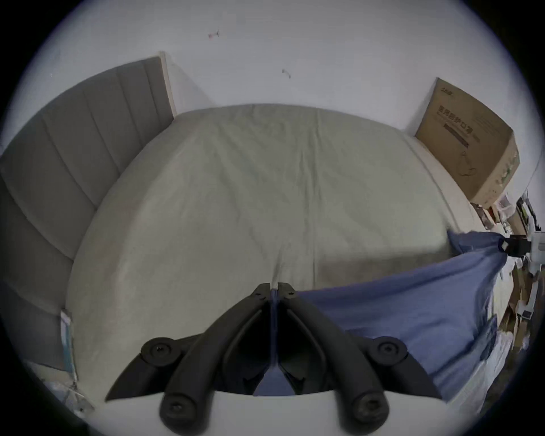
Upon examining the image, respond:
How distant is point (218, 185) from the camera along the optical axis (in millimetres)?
311

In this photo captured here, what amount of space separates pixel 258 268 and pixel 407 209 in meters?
0.361

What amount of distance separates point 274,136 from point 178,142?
32.1 cm

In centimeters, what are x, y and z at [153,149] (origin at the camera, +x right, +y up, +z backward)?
(-41.7, 24.3, -42.8)

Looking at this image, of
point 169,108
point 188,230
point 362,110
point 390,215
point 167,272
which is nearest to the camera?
point 167,272

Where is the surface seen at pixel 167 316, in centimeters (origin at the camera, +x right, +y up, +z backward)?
(-14.6, -13.7, -16.7)

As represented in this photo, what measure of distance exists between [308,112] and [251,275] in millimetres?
709

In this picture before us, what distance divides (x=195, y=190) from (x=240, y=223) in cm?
13.1

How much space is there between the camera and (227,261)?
223 millimetres

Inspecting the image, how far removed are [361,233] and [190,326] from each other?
305mm

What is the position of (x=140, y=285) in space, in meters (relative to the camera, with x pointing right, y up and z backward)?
(-0.210, -0.106, -0.187)

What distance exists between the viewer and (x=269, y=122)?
513 millimetres

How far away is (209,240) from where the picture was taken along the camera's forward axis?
0.789ft

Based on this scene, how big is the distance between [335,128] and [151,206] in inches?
24.91

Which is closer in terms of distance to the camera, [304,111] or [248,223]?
[248,223]

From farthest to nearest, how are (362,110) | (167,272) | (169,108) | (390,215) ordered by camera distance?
(362,110), (169,108), (390,215), (167,272)

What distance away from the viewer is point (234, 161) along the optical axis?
1.182ft

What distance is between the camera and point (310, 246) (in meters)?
0.241

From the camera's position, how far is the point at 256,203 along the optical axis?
0.286 meters

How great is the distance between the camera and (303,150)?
399 millimetres

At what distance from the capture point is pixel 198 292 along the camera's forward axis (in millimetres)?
193

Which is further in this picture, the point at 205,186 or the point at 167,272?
the point at 205,186

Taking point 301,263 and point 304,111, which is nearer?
point 301,263
